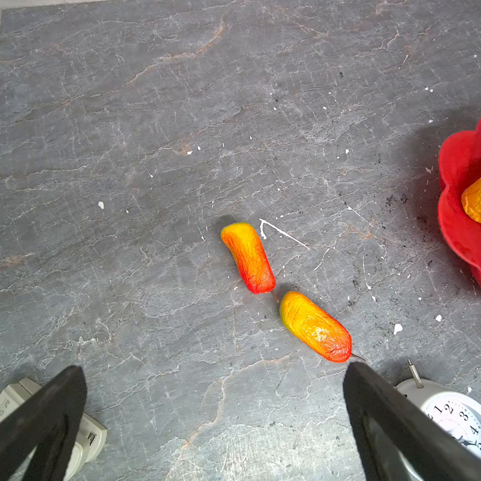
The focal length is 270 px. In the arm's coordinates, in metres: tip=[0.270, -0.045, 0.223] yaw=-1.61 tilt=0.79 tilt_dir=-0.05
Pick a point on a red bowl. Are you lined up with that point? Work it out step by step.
Red bowl: at (477, 151)
Where the gripper would land if lowered vertically: (211, 346)
Offset right in the image ~ 0.345 m
Offset up in the image ~ 0.217 m
Image right, in the arm's axes = (cos(yaw), sin(yaw)) = (cos(-1.61), sin(-1.61)) = (-0.039, -0.999)
Image up, in the arm's axes = (-sin(yaw), cos(yaw)) = (0.999, -0.039)
Move = offset right * image right + offset up * image up = 0.345 * (-0.039, -0.999) + 0.217 * (0.999, -0.039) = (0.203, -0.353) m
Target = tip + move = (0.270, -0.045) + (0.203, -0.353) = (0.473, -0.398) m
Length of the move = sqrt(0.203**2 + (-0.353)**2) = 0.407 m
Lined up (within 0.02 m)? 0.407 >= 0.02, so no
